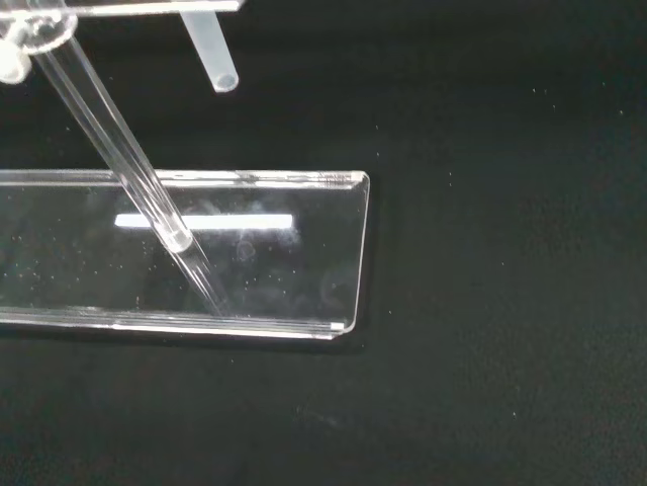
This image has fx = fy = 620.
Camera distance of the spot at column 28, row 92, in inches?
16.8
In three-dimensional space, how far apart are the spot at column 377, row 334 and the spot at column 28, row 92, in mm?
302
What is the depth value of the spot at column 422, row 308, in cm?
29.9
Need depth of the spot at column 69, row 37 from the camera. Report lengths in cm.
22.1
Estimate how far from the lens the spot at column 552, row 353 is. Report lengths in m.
0.278
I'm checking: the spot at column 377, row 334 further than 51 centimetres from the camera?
No.
